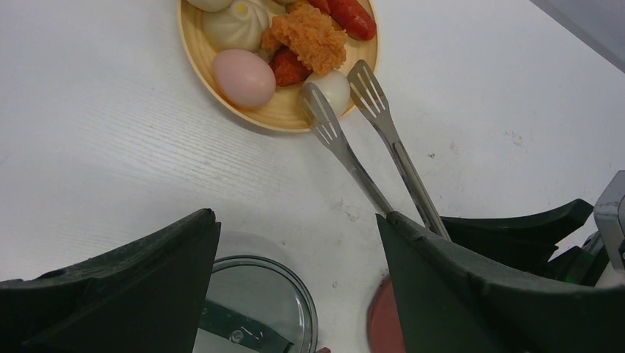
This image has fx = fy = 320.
**Question:** Is the plate at (276, 117) farther than 10 inches from the gripper's fingertips by straight-line distance? Answer yes or no.
**Answer:** no

**Question:** Given the fingertips' 3 inches straight-line range, does the food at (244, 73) lie out of range? Answer yes or no.
**Answer:** yes

